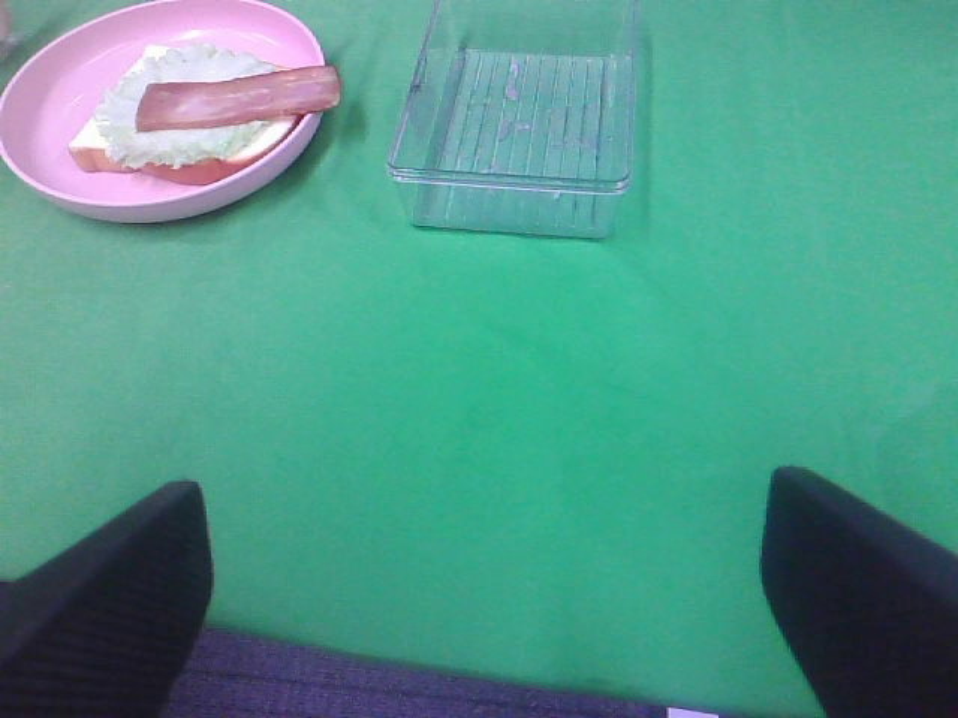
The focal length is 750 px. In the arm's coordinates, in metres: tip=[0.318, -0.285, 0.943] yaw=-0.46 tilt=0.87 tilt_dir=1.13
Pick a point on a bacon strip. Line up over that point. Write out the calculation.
Bacon strip: at (171, 105)
Going straight down, the gripper lands at: (474, 658)
Error right in the picture ≈ -0.175 m
Error up in the picture ≈ 0.296 m
Picture right, in the arm's axes = (cos(yaw), sin(yaw)) = (cos(-0.46), sin(-0.46)) = (0.896, -0.444)
Picture up, in the arm's axes = (-sin(yaw), cos(yaw)) = (0.444, 0.896)
Move = error right · picture right + error up · picture up = -0.175 · (0.896, -0.444) + 0.296 · (0.444, 0.896) = (-0.025, 0.343) m
Target = tip + move = (0.318, -0.285) + (-0.025, 0.343) = (0.293, 0.058) m
Length of the move = √((-0.025)² + 0.343²) = 0.344 m
Lined up to begin with (within 0.02 m)? 0.344 ≥ 0.02, so no
